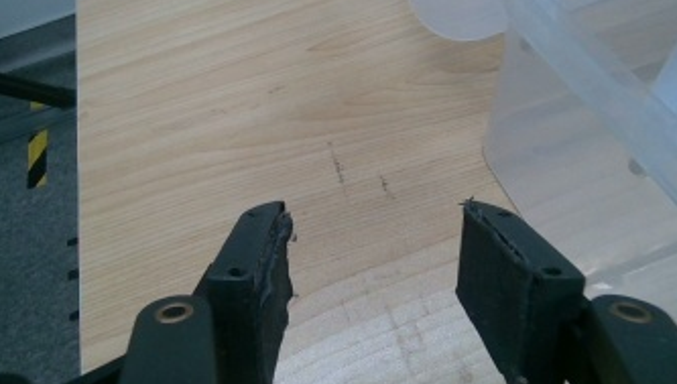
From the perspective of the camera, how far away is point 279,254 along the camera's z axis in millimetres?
91

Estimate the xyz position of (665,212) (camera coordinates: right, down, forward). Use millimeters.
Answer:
(109, 7, 147)

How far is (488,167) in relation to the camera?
0.235m

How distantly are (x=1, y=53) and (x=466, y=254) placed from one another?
1607 mm

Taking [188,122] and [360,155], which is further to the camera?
[188,122]

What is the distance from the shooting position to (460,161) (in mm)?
239

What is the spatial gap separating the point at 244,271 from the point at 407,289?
142 mm

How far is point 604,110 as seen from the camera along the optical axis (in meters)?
0.132

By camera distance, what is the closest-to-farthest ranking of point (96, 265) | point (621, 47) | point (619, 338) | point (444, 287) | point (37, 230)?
1. point (619, 338)
2. point (444, 287)
3. point (96, 265)
4. point (621, 47)
5. point (37, 230)

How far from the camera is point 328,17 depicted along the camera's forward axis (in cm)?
31.5

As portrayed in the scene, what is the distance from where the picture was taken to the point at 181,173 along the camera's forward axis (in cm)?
25.8

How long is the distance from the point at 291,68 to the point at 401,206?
0.126 m

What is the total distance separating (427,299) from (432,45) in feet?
0.550

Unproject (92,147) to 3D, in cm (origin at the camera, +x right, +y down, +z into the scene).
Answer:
(-15.6, -2.8, 27.8)

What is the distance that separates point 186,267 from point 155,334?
171 mm

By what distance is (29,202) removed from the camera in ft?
3.432

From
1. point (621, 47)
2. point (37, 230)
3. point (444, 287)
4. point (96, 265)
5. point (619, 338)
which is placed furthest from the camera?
point (37, 230)

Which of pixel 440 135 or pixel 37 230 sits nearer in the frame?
pixel 440 135

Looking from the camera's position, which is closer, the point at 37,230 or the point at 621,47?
the point at 621,47

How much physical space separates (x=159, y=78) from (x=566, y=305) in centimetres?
29.7

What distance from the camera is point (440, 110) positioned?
0.259 metres

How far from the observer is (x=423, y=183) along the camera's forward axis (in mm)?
234

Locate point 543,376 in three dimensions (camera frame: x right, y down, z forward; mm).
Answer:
(36, 33, 77)
